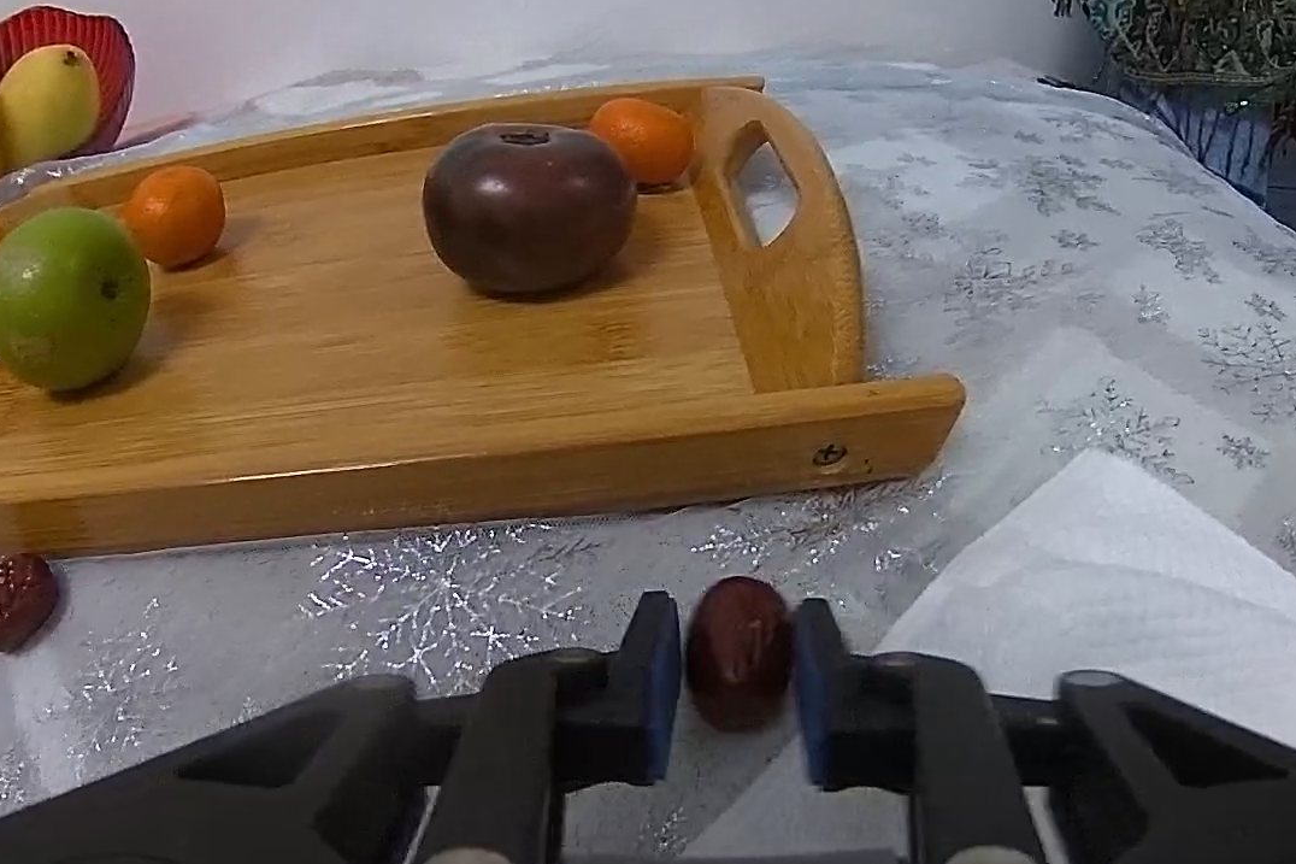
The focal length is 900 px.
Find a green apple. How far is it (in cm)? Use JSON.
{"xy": [65, 289], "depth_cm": 20.9}
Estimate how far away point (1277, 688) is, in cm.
15.7
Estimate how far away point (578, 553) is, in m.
0.193
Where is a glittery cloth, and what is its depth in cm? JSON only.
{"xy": [1048, 251], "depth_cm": 31.9}
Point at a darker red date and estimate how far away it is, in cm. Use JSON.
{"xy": [18, 594], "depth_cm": 16.7}
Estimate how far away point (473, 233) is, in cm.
24.8
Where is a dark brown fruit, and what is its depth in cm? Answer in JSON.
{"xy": [526, 207], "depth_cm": 24.5}
